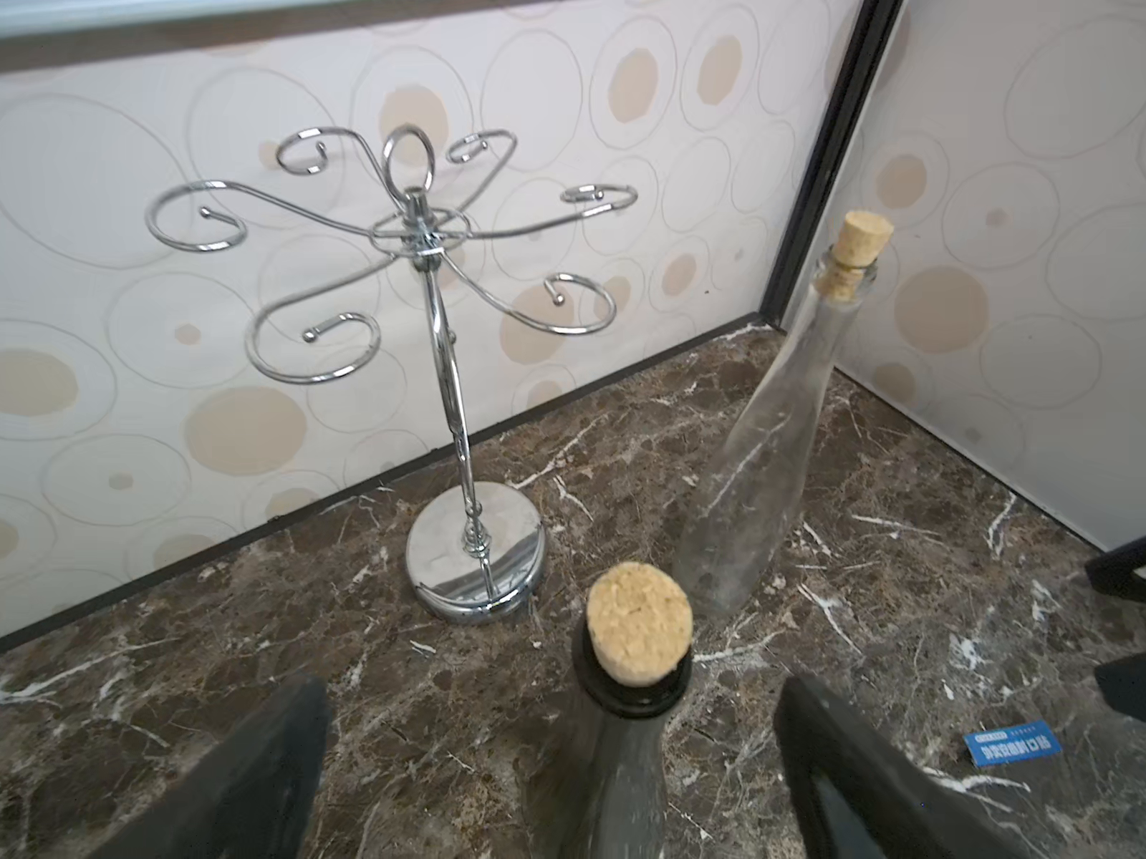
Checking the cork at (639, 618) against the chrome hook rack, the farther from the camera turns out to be the chrome hook rack.
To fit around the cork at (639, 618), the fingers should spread 2.2 centimeters.
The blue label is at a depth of 38.0 centimeters.
